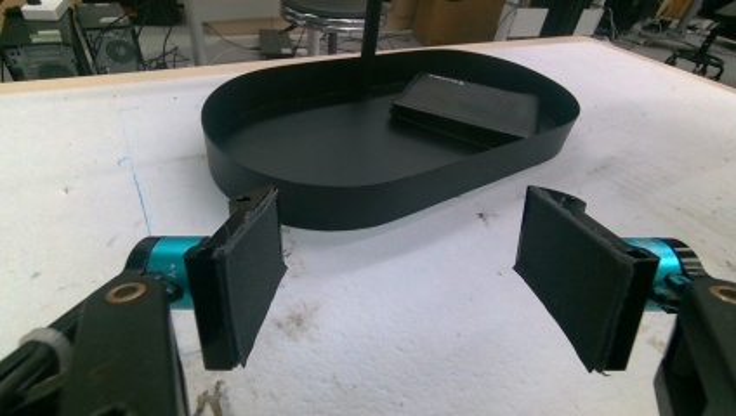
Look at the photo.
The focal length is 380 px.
Calculate the distance from the surface at (429, 134) to the surface at (23, 290).
25.7 cm
How do the surface at (124, 227) and the surface at (429, 134) compare, which is closer to the camera?
The surface at (124, 227)
Camera-to-surface at (68, 30) range?
117.6 cm
Is the surface at (30, 203) less than 30 cm from the camera? True or false?
True
Range to the surface at (23, 290)?
15.7 cm
Tell me how far into the scene the surface at (247, 290) sits, measured from the camera.
8.4 cm
Q: distance between the surface at (518, 354) and the surface at (124, 227)?
19.7 cm
Can you tell if the surface at (518, 354) is more than 21 cm away from the camera? True or false?
False
